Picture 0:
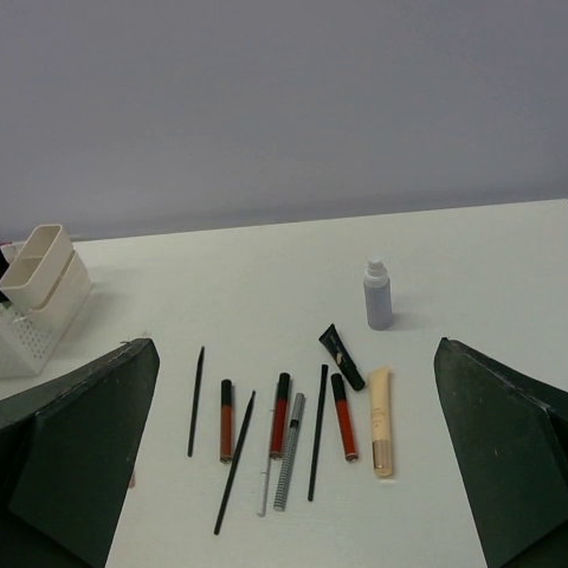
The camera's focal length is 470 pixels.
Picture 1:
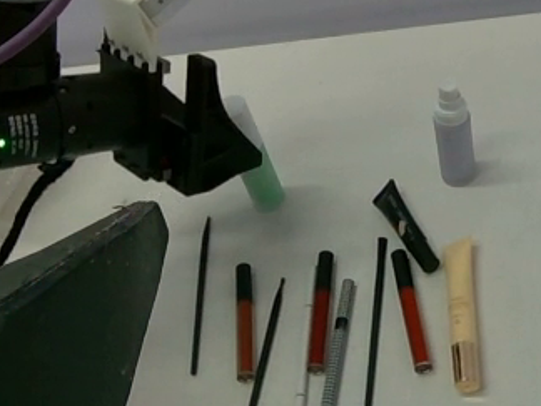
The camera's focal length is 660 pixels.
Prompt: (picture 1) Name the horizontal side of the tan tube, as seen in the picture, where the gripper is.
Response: Left.

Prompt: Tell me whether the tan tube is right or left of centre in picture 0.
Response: Right.

